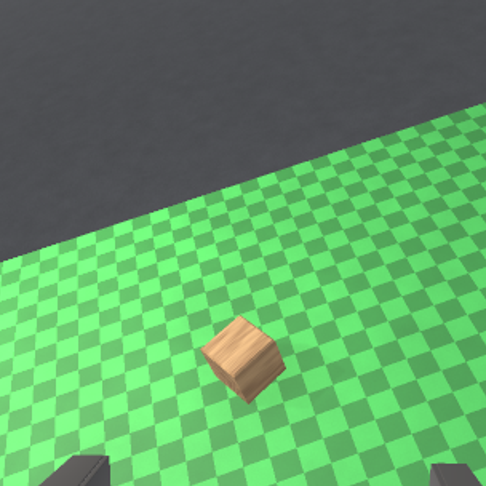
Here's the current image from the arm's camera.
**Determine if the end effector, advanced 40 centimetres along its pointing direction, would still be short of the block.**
no

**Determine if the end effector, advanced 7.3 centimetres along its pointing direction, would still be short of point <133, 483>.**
yes

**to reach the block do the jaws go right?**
no

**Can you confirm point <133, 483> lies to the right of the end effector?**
no

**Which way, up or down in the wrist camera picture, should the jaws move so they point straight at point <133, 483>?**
down

